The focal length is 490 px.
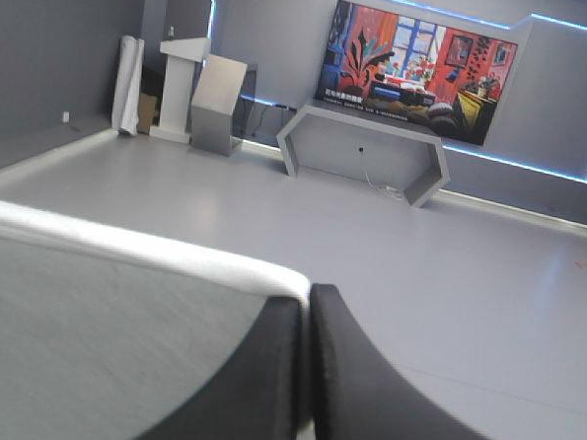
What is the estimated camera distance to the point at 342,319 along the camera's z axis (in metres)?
0.10

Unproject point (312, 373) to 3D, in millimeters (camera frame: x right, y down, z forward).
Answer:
(4, 33, 109)

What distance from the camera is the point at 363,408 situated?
0.07 m

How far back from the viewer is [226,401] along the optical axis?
73 millimetres

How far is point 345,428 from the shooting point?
6.5 centimetres

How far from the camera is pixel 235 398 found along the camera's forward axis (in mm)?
74

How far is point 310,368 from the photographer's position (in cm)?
11.2

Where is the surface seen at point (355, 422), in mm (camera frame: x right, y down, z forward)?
(8, 27, 67)

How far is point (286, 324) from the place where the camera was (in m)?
0.10

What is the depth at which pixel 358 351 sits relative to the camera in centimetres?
8.8

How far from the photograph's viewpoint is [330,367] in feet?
0.28

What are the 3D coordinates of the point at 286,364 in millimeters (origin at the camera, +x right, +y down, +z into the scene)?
(-1, 25, 86)
